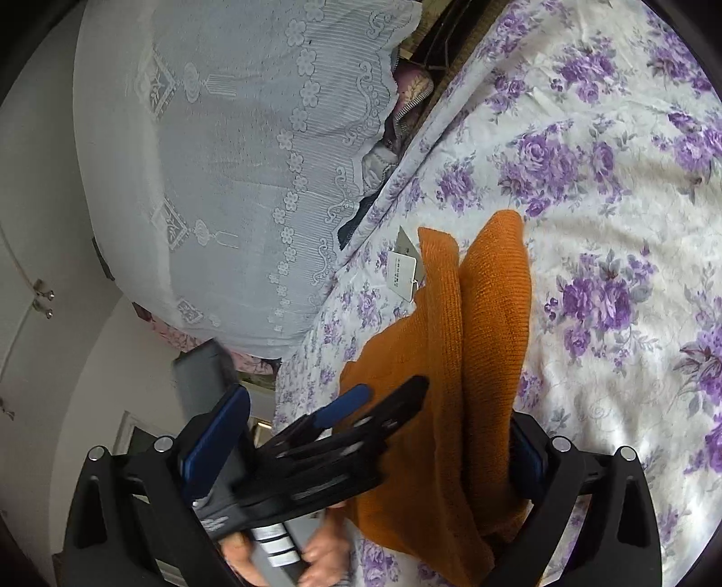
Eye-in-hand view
Measured point to point, the surface at column 461, row 152 and the surface at column 224, row 239 are 71.2 cm apart.
The z-distance from the camera to the surface at column 224, row 239 is 71.8 cm.
The distance from the surface at column 352, row 144 to the surface at column 520, row 171 is 39.3 cm.
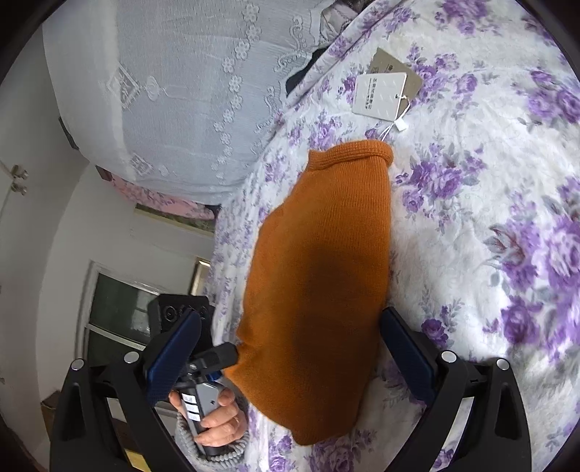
Measured point to point, the surface at column 433, row 342 and the surface at column 142, row 260 are 199.3 cm apart.
The z-distance from the camera to the surface at column 433, row 342 is 7.3 cm.
The distance from the surface at column 196, row 268 to the surface at column 139, row 178 is 95.5 cm.
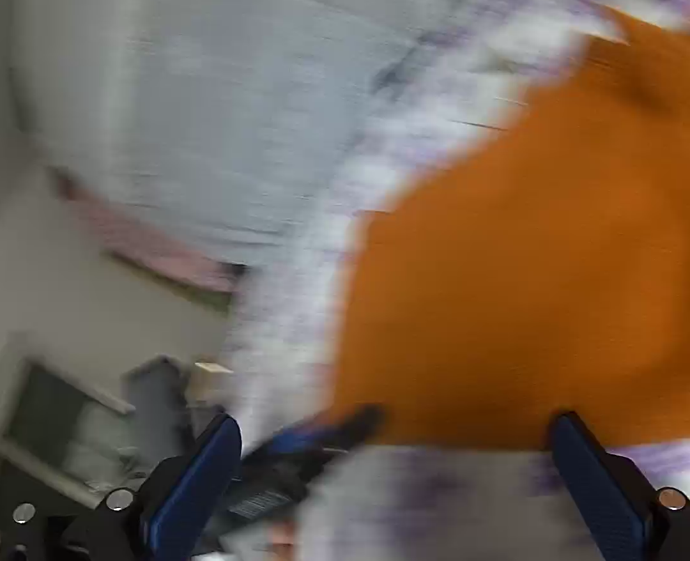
Measured point to point, the surface at column 130, row 306 and the surface at column 78, row 450 are 79.7 cm apart.
The z-distance from the camera to the surface at column 89, row 298 is 171.3 cm.
The distance from the surface at column 358, row 200 to the surface at column 529, row 25 is 31.0 cm.
